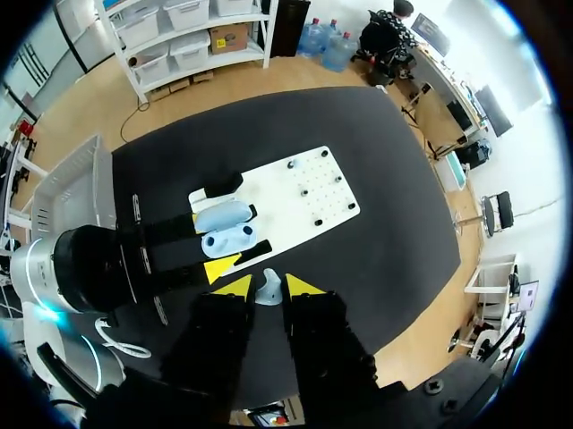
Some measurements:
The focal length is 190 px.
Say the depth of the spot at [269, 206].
About 335 millimetres from the camera.
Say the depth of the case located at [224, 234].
About 155 millimetres from the camera.
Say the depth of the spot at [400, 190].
About 394 millimetres from the camera.
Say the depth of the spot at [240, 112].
About 382 millimetres from the camera.
